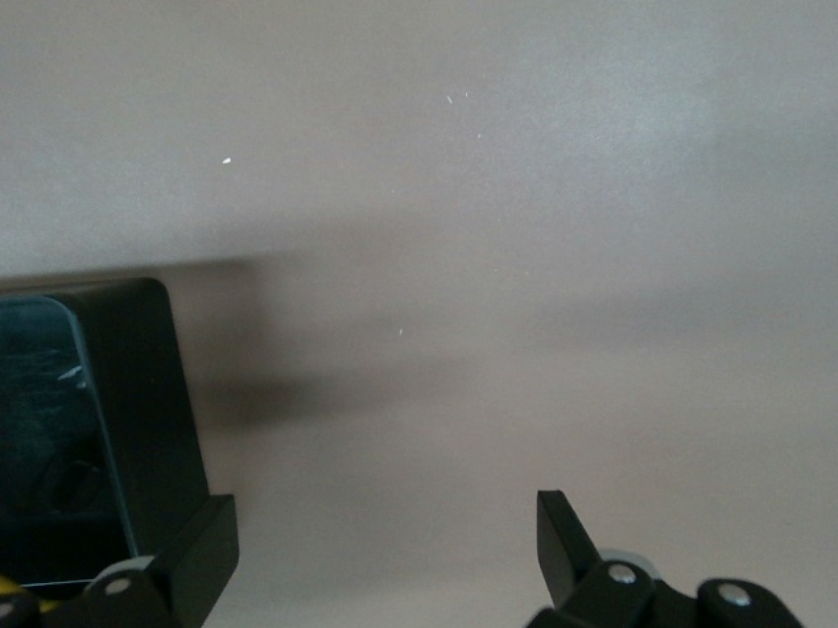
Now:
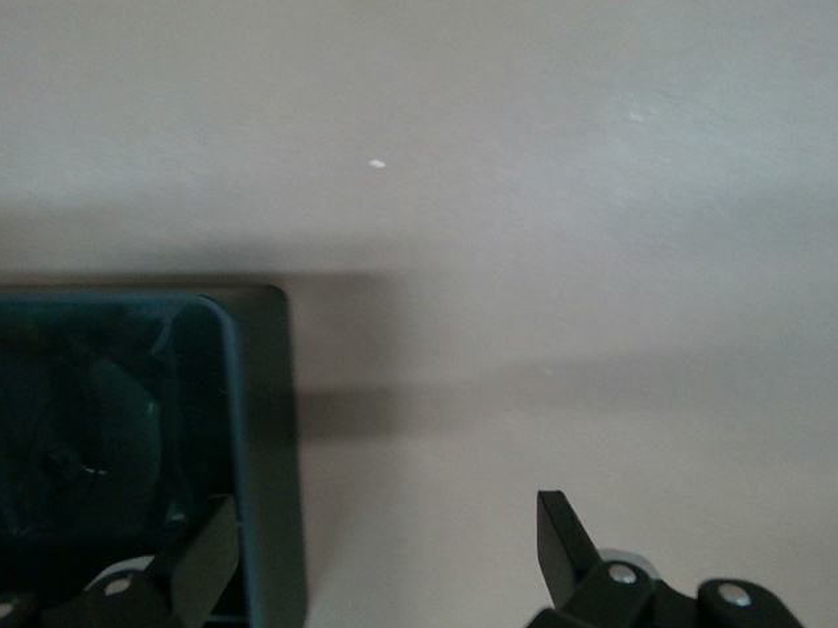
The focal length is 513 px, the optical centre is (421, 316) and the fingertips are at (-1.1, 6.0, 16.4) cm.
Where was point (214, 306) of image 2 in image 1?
[59, 305]
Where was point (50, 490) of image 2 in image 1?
out of view
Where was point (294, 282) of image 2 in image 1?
[171, 273]
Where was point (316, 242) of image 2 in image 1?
[184, 235]
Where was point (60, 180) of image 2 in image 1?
out of view
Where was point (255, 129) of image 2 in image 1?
[112, 138]
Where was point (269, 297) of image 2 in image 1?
[146, 290]
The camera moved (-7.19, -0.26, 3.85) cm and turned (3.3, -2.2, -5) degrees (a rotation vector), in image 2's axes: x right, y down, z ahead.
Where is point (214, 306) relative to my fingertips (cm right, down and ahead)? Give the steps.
Match in image 1: (59, 305)
Lens distortion: small
Without the rotation = (59, 305) rotated by (-3.3, 2.2, 5) degrees = (89, 305)
Parallax in x = 89 - 214 = -125 px
Pixels from centre = 89 - 421 = -332 px
Depth = (focal length × move right - pixels from centre × move ahead) / parallax = (513 × (-7.19) - (-332) × 3.85) / (-125) = (-3688.47 - (-1278.2)) / (-125) = -2410.27 / (-125) = 19.3 cm
Right of the camera = (x - centre x) × depth / focal length = (214 - 421) × 19.3 / 513 = -7.8 cm
Down from the camera = (y - centre y) × depth / focal length = (306 - 316) × 19.3 / 513 = -0.4 cm
Offset = (right, down, depth) - fingertips = (-7.8, -0.4, 19.3) - (-1.1, 6.0, 16.4) = (-6.7, -6.4, 2.9) cm
Between the fingers? no
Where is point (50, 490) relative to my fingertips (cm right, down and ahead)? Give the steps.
Match in image 1: out of view, so can't triangulate
Estimated depth ≈ 30.3 cm
Right of the camera ≈ -22.2 cm
Down from the camera ≈ 10.4 cm
Offset = (right, down, depth) - fingertips = (-22.2, 10.4, 30.3) - (-1.1, 6.0, 16.4) = (-21.1, 4.4, 13.9) cm
Between the fingers? no
